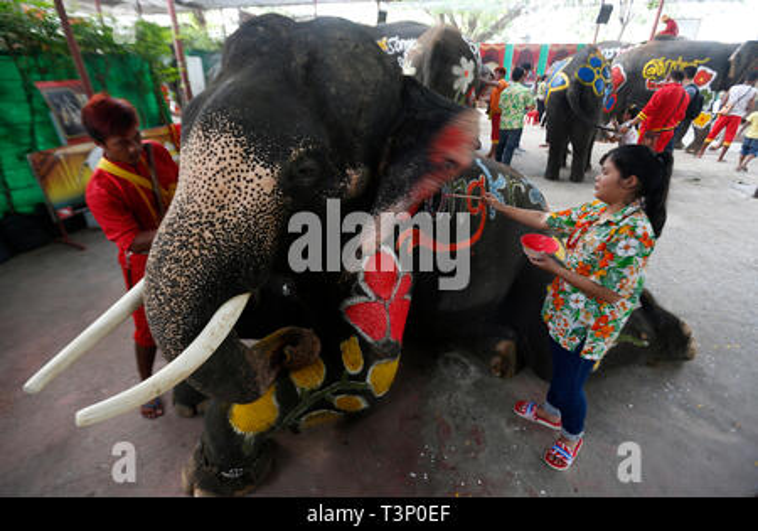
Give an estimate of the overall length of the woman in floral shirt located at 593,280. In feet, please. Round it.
Around 5 ft long.

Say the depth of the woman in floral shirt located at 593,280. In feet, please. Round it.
Its depth is about 7 ft.

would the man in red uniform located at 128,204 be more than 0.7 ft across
yes

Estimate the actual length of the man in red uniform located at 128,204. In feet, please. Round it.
I'd guess 5 ft.

